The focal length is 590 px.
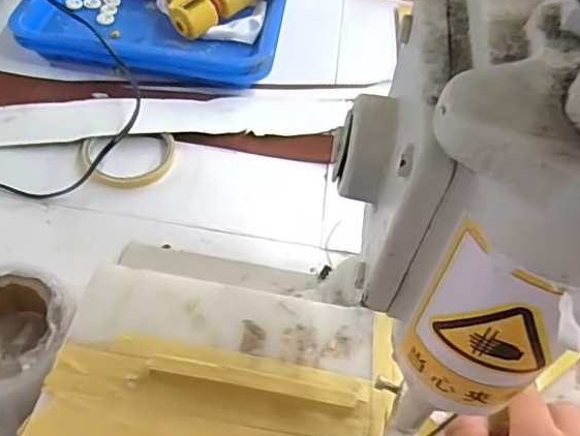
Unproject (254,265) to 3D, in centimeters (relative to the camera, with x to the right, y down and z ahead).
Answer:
(-3.1, 4.0, 50.7)

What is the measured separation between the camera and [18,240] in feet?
1.645

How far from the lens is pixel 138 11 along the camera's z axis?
678mm

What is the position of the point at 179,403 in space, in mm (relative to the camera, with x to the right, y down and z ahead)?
(-69, 114, 366)

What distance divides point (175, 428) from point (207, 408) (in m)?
0.022

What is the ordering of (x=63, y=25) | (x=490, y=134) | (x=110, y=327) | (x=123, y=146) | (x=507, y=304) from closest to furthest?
(x=490, y=134) → (x=507, y=304) → (x=110, y=327) → (x=123, y=146) → (x=63, y=25)

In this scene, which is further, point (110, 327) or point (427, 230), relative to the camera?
point (110, 327)

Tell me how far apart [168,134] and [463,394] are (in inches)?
16.25

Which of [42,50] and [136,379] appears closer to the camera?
[136,379]

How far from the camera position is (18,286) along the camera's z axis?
43.5cm

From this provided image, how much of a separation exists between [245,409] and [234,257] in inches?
6.59

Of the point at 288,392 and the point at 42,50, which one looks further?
the point at 42,50

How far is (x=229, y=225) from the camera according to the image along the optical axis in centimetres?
52.8

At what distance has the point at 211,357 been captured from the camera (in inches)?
15.21

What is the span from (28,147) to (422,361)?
457 mm

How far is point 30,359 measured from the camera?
0.391 meters

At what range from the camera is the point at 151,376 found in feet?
1.223

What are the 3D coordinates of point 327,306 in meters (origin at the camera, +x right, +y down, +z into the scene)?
(0.026, 0.062, 0.419)

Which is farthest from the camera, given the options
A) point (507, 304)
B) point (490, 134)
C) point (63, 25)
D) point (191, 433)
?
point (63, 25)

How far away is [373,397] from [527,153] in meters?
0.276

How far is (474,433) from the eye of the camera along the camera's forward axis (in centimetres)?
34.2

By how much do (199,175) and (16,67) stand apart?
263 mm

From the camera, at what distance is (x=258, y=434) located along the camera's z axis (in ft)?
1.182
